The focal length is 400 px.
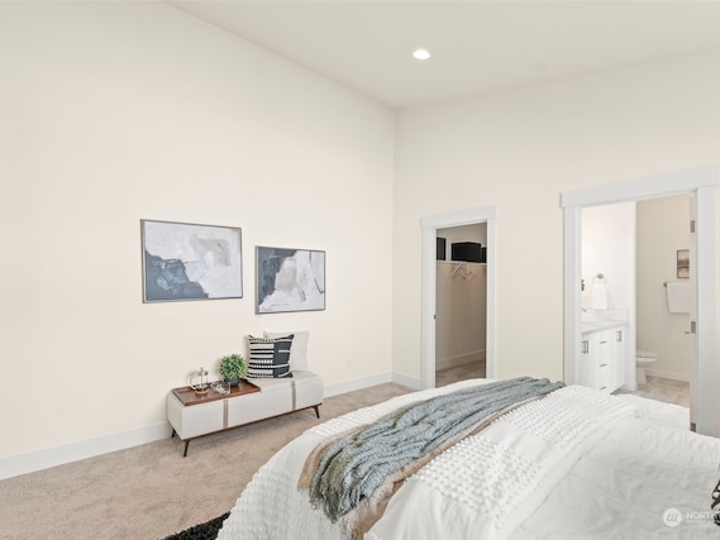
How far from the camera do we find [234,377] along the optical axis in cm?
335

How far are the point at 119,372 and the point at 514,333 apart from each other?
3.62 metres

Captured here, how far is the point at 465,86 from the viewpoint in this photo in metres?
4.29

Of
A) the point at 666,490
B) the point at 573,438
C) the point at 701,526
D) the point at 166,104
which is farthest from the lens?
the point at 166,104

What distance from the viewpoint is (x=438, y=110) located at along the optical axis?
476 centimetres

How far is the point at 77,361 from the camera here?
2.87 metres

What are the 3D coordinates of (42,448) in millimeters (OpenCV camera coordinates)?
(-2210, 1241, 2715)

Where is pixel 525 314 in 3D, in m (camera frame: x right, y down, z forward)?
(1.67, 0.45, 4.04)

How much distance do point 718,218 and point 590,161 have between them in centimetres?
105

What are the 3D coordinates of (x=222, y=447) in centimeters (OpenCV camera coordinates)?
(-107, 138, 307)

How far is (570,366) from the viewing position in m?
3.75

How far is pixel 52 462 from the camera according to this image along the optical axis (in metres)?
2.74

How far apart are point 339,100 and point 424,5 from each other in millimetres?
1715

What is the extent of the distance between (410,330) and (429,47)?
3101 mm

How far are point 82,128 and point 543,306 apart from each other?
13.9 feet

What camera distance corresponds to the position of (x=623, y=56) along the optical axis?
344cm

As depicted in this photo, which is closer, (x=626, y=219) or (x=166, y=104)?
(x=166, y=104)

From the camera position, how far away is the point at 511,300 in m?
4.14

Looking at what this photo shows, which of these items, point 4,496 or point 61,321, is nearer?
point 4,496

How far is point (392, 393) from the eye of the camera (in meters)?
4.63

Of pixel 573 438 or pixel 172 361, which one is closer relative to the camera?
pixel 573 438

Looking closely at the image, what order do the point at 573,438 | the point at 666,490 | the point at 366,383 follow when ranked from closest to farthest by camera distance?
1. the point at 666,490
2. the point at 573,438
3. the point at 366,383

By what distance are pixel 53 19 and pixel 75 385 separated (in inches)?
104
